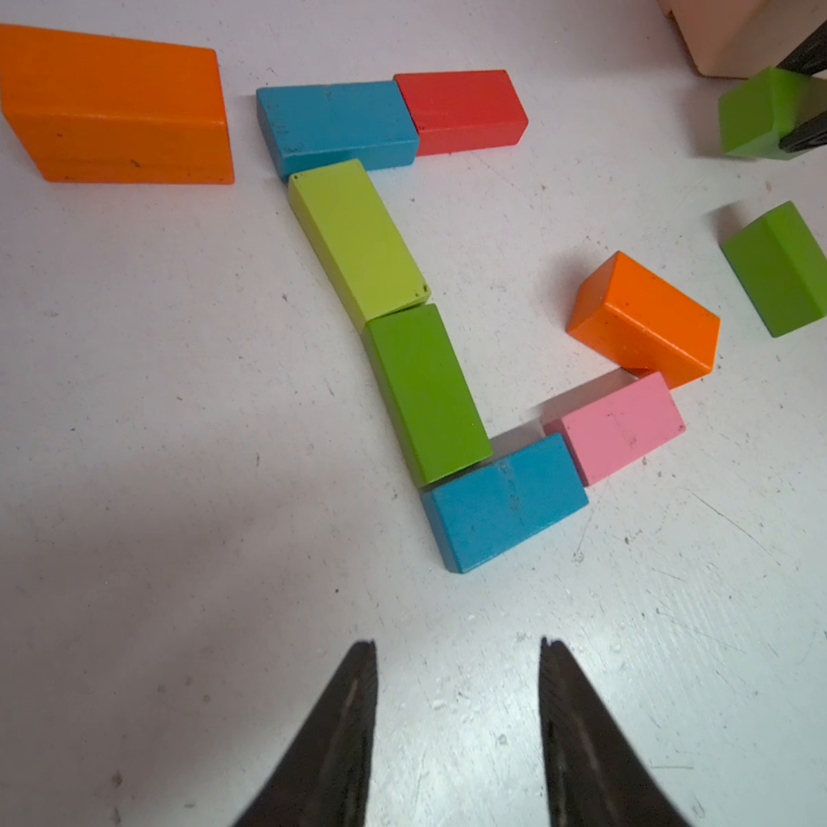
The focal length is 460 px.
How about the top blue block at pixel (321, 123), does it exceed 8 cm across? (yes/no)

No.

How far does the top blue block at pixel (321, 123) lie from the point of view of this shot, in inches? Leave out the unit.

7

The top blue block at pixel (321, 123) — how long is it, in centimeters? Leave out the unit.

6

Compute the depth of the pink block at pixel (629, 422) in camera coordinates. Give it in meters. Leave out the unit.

0.20

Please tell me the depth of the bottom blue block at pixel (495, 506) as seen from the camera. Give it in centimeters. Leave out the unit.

17

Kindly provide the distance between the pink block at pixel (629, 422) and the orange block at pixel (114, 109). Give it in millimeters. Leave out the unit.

208

